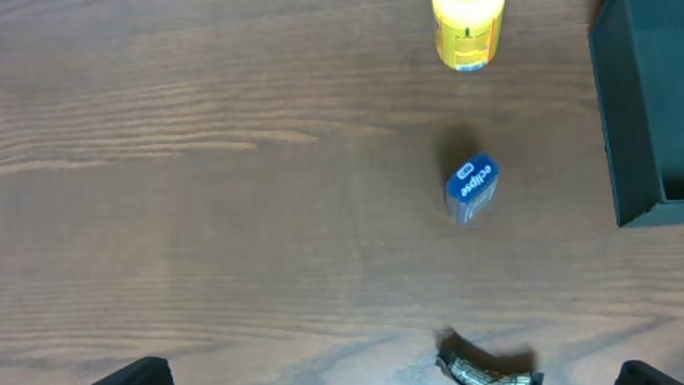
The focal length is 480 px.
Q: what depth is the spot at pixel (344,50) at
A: ~47.5 cm
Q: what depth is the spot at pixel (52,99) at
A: ~54.0 cm
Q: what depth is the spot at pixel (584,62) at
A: ~41.6 cm
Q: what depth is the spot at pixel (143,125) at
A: ~50.4 cm
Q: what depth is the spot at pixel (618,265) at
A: ~36.4 cm
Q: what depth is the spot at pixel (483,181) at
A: ~33.1 cm
